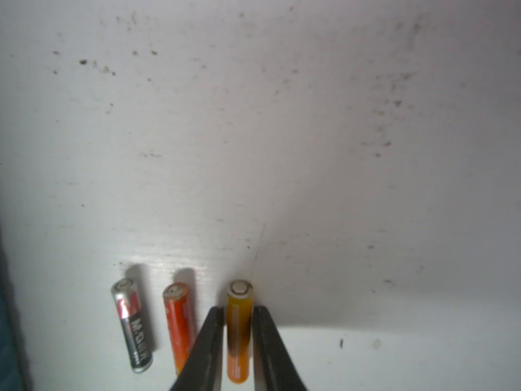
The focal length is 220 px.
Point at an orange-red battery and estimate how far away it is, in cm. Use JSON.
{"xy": [180, 322], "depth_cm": 9.1}
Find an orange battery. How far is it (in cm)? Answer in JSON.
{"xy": [239, 289], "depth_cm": 8.7}
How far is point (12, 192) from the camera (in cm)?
9.2
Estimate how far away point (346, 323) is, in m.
0.092
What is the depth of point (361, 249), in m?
0.082
